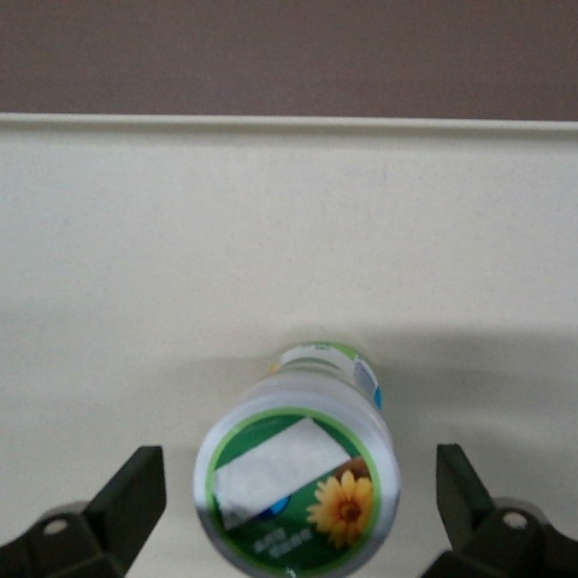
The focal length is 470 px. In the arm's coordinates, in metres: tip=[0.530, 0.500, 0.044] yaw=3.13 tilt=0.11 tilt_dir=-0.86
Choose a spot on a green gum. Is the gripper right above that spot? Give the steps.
Green gum: pixel (299, 481)
Where the gripper would land: (302, 449)
Offset right in the picture ≈ 0.005 m
Offset up in the picture ≈ 0.007 m (measured parallel to the ground, though from here the point appears below the landing spot)
Picture right, in the arm's axes = (cos(yaw), sin(yaw)) = (cos(3.13), sin(3.13)) = (-1.000, 0.012)
Picture up, in the arm's axes = (-sin(yaw), cos(yaw)) = (-0.012, -1.000)
Move = offset right × picture right + offset up × picture up = 0.005 × (-1.000, 0.012) + 0.007 × (-0.012, -1.000) = (-0.005, -0.007) m
New position = tip + move = (0.530, 0.500) + (-0.005, -0.007) = (0.525, 0.493) m
Distance to move = √((-0.005)² + (-0.007)²) = 0.009 m
Lined up (within 0.02 m)? 0.009 < 0.02, so yes
